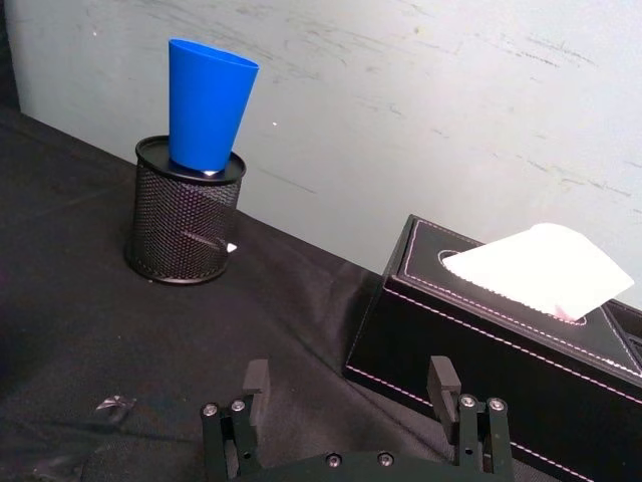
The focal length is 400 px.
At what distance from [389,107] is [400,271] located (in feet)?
1.444

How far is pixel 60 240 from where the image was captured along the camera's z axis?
0.325 metres

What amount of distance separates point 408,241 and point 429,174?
1.217ft

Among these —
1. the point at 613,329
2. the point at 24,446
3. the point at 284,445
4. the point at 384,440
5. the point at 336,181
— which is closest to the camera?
the point at 24,446

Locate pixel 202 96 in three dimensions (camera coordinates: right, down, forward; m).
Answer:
(-0.079, -0.097, 0.264)

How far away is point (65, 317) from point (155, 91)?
0.619 meters

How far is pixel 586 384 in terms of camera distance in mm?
224

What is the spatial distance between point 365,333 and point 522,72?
0.476m

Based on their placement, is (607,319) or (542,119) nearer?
(607,319)

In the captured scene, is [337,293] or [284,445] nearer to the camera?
[284,445]

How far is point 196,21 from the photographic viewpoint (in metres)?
0.677

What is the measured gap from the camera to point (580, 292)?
0.856 ft

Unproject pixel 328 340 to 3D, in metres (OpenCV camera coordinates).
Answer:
(0.007, 0.079, 0.316)

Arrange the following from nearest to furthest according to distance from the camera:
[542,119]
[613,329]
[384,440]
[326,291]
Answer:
[384,440]
[613,329]
[326,291]
[542,119]

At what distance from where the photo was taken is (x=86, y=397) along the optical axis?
0.218 meters

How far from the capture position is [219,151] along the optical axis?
0.962 feet

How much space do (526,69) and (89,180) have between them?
571 millimetres

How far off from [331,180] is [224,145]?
42.0 cm

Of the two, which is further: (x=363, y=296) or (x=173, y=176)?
(x=363, y=296)

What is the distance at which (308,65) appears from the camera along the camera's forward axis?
2.096 feet

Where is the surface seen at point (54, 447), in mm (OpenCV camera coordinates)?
(-130, 101, 192)

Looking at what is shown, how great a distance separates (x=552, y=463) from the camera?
25.4cm

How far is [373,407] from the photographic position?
0.270 metres
